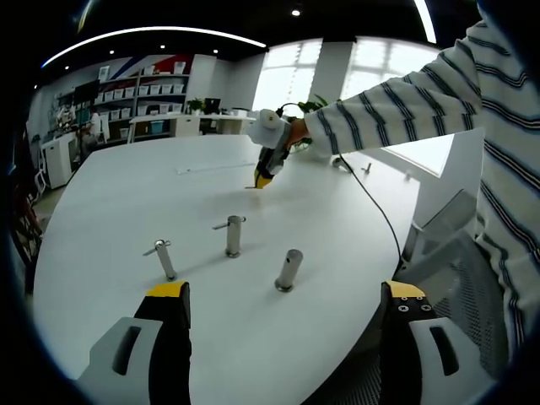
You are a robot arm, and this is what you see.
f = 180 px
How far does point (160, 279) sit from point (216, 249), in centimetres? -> 10.4 centimetres
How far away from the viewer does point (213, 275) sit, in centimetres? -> 22.2 centimetres
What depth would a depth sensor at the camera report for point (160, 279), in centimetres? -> 18.7 centimetres
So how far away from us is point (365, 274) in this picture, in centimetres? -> 27.8 centimetres
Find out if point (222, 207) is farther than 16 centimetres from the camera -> yep
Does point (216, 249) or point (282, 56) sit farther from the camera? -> point (282, 56)
